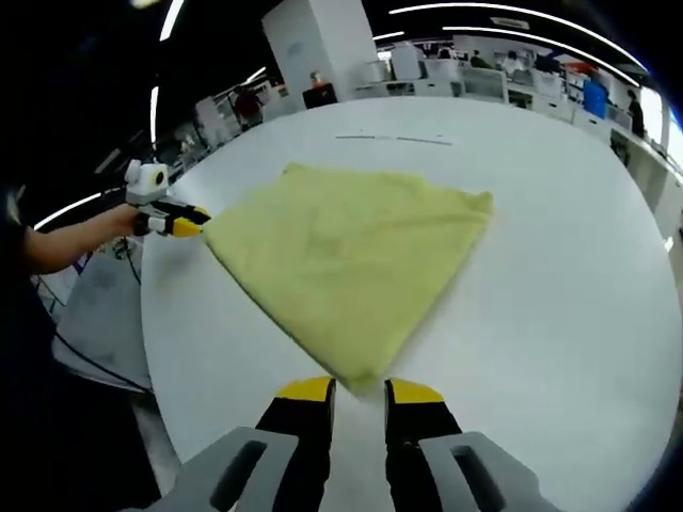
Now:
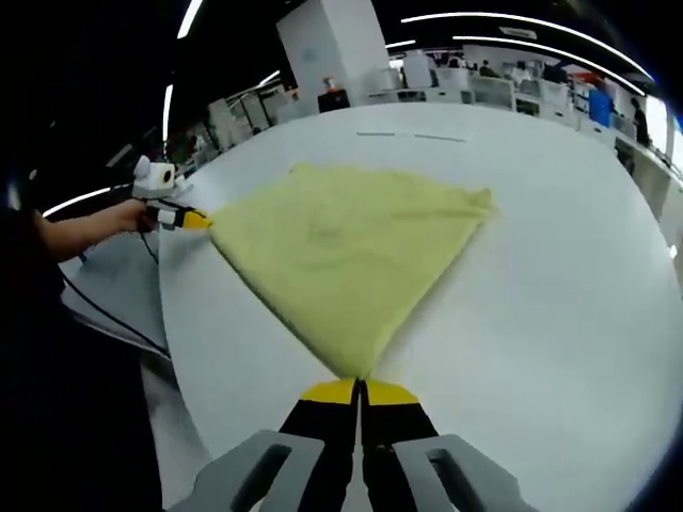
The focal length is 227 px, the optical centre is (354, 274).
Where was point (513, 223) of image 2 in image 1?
[510, 264]
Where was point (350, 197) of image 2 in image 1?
[319, 229]
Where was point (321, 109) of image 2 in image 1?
[308, 105]
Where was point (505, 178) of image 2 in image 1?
[502, 195]
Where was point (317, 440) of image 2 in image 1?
on the gripper
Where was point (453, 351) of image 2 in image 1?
hidden
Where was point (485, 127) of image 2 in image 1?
[478, 125]
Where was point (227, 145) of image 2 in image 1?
[216, 144]
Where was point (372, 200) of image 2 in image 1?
[343, 233]
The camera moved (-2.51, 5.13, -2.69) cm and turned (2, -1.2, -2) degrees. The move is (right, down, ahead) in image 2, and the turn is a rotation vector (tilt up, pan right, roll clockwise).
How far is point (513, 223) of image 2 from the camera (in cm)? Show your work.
Same point in image 1: (510, 264)
Lens distortion: too large to triangulate
Depth ≈ 17.7 cm
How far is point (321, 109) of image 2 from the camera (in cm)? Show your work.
Same point in image 1: (308, 105)
Lens distortion: too large to triangulate
Depth ≈ 224.3 cm
